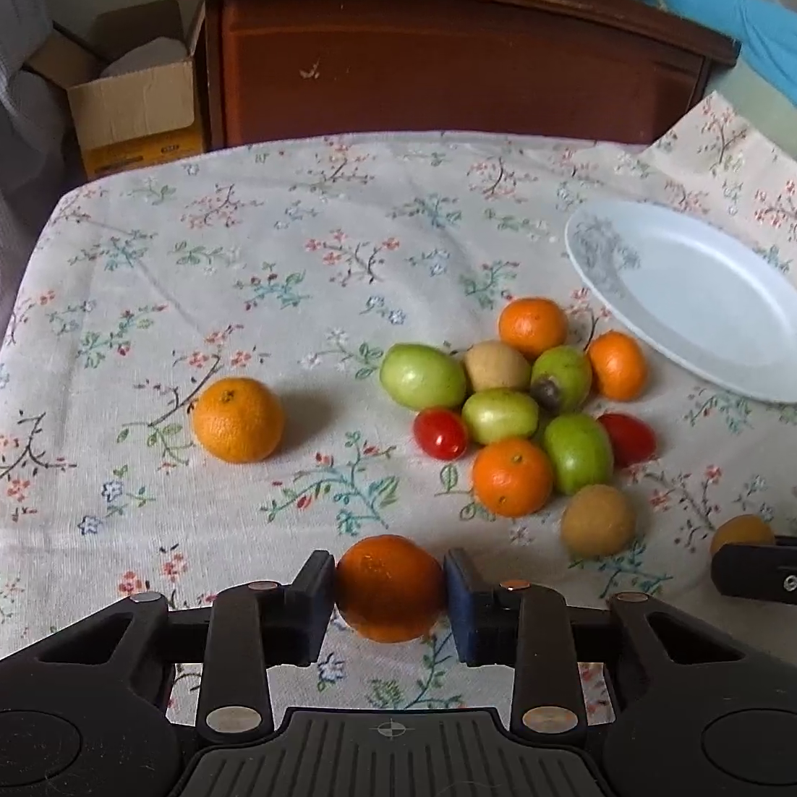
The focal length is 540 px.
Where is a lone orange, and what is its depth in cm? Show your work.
Position in the image: (239, 419)
Edge pixels: (191, 420), (285, 420)
Apparent span = 285 - 191 = 94 px
Physical span ≈ 3.6 cm
Depth = focal length × physical span / apparent span = 540 × 3.6 / 94 = 20.7 cm
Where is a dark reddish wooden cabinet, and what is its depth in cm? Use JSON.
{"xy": [442, 70], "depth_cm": 35.0}
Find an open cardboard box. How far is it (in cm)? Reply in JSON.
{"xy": [131, 105], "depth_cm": 39.6}
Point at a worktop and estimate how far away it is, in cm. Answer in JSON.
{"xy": [262, 237], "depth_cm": 30.4}
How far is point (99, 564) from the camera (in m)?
0.17
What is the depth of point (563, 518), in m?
0.19
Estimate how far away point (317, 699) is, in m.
0.15
